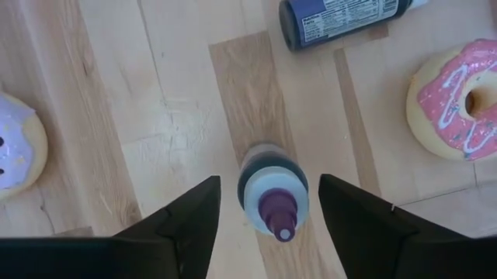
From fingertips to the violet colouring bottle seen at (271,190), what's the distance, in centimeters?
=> 0.9 cm
